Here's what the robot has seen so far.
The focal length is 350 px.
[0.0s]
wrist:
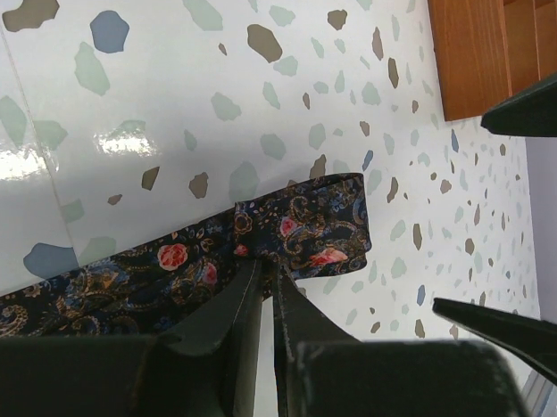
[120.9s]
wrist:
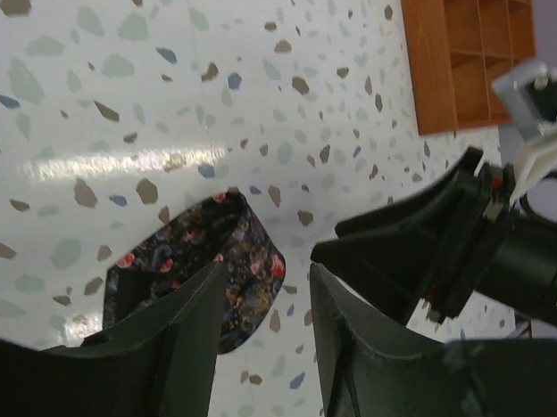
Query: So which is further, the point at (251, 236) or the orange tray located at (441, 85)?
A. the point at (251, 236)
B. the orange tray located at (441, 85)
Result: B
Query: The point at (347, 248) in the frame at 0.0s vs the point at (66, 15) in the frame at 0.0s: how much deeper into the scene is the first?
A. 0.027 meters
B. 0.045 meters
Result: B
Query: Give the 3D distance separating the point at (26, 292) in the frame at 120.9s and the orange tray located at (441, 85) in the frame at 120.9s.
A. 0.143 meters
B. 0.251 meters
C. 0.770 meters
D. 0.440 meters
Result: D
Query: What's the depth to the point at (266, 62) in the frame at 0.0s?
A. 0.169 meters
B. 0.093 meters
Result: A
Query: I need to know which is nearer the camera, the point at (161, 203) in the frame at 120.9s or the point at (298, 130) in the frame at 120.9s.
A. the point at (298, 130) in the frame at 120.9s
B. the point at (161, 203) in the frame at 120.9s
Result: B
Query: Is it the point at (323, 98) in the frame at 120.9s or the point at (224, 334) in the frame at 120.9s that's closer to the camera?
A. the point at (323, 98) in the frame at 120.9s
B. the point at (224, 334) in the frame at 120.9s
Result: B
